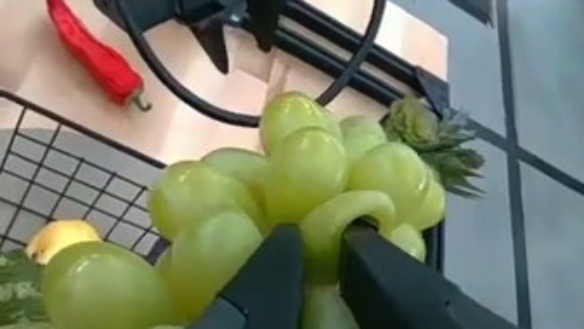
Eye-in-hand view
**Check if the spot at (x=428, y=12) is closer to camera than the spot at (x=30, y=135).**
Nope

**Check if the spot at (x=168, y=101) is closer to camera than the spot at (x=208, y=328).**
Nope

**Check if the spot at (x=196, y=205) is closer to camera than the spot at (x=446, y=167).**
Yep

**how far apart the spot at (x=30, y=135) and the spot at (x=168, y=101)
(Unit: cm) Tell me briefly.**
About 14.5 centimeters.

